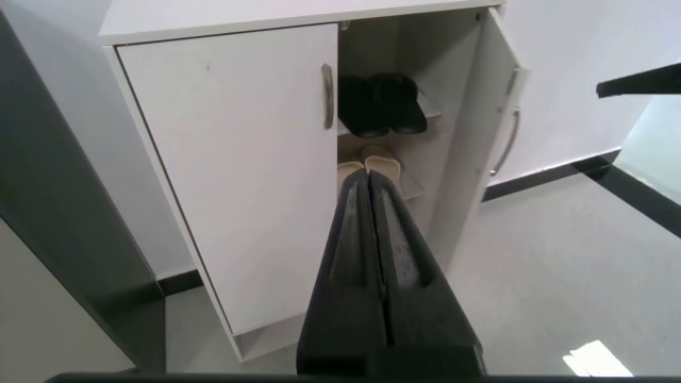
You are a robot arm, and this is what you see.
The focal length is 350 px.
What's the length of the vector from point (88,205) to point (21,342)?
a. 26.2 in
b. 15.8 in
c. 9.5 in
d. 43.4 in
c.

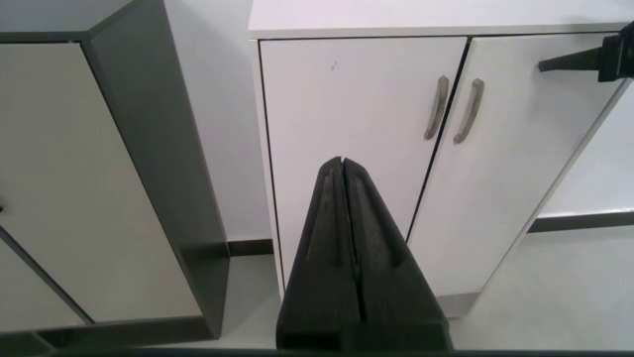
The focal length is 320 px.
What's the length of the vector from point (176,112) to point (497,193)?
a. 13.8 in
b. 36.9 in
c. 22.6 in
c.

